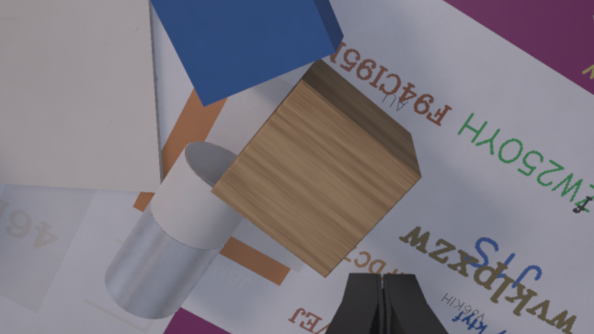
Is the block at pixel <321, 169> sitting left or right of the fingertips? left
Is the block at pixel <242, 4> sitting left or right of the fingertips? left
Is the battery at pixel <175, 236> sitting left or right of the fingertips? left
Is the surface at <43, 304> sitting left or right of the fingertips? left
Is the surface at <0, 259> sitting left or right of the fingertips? left
